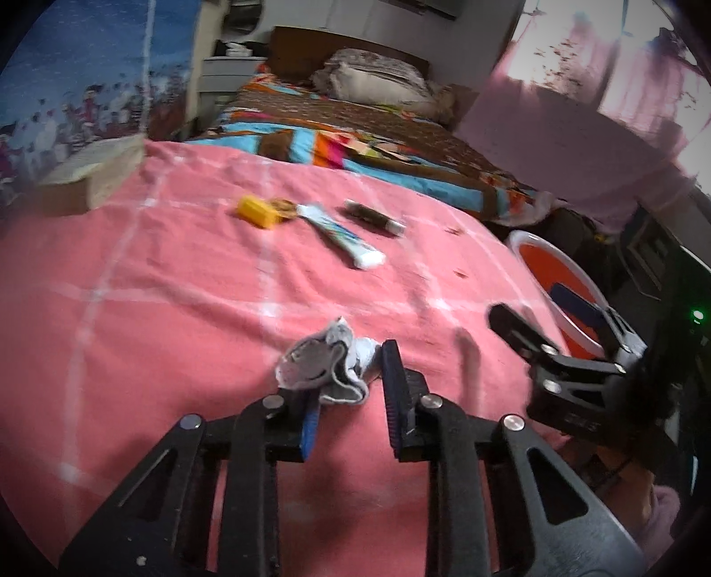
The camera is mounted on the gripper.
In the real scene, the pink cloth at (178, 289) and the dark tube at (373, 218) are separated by 16 cm, point to point.
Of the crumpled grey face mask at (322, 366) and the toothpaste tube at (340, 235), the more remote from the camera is the toothpaste tube.
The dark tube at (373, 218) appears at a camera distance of 22 cm.
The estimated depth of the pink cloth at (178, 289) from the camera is 13 cm.
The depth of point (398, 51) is 173 cm.
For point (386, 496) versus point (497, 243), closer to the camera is point (386, 496).
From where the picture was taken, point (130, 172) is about 20 cm away.
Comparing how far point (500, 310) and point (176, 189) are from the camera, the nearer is point (500, 310).
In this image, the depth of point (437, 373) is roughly 13 cm.
